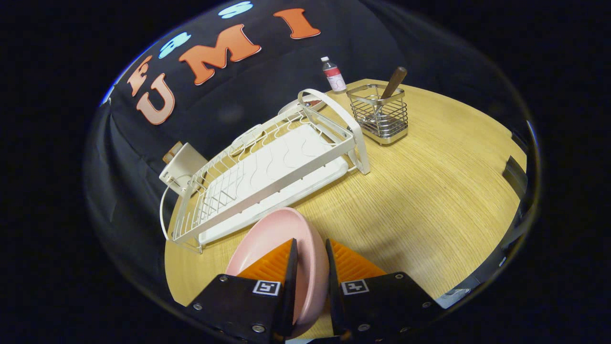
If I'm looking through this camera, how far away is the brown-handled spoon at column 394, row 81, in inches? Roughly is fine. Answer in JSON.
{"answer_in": 5}
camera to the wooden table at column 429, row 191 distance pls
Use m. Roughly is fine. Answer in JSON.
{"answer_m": 0.15}
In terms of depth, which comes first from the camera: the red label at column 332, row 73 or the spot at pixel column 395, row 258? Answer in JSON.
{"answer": "spot at pixel column 395, row 258"}
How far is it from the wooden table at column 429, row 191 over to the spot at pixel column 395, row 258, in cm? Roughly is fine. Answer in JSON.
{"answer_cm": 10}
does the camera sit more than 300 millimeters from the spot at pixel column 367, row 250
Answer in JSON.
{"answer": false}
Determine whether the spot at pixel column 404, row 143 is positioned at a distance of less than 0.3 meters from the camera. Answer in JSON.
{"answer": true}
